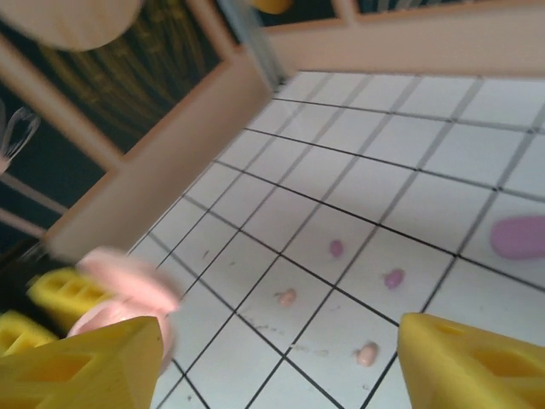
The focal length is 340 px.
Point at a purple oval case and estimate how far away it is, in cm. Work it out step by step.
Location: (517, 238)
Endpoints: (517, 217), (517, 259)
Span in the image = 259 − 217 = 42 px
True span ≈ 4.2 cm
Distance = focal length × true span / span in the image = 340 × 4.2 / 42 = 34.0 cm
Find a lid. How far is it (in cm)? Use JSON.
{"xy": [125, 276], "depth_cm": 17.0}
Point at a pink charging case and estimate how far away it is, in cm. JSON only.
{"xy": [140, 289], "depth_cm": 17.2}
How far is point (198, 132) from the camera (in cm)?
76.2
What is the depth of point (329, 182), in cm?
52.3
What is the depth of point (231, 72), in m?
0.778
